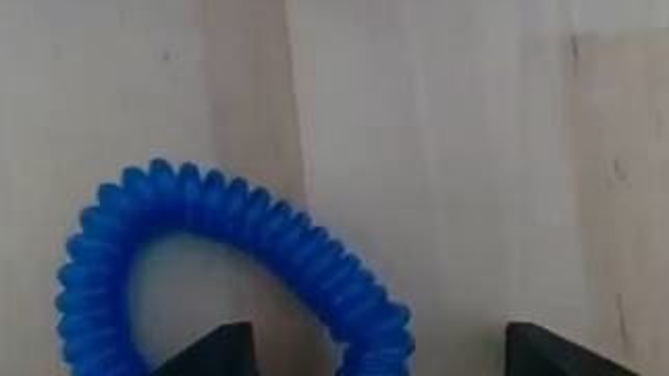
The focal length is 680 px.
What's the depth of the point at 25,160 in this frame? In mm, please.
93 millimetres

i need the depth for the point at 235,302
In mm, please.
94 millimetres

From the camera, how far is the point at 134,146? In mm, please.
94 millimetres

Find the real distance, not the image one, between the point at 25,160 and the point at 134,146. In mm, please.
15 millimetres

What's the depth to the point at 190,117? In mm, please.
95 millimetres

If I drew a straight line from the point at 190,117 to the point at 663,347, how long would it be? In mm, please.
76 millimetres

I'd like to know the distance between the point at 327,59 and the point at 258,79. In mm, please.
10 millimetres

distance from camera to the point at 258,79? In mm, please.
96 millimetres

